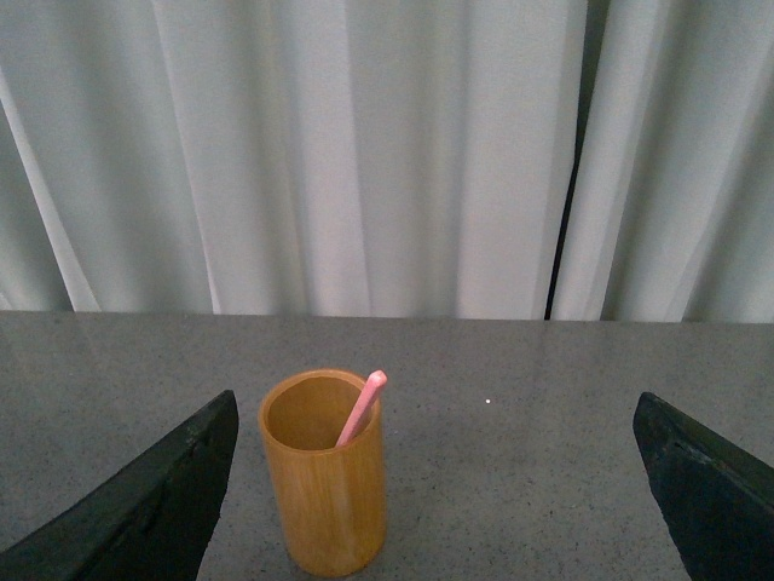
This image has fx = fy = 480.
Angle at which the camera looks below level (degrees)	29
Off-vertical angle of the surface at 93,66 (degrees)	3
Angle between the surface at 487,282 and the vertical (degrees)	4
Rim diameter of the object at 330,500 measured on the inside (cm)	6.9
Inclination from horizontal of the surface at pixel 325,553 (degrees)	87
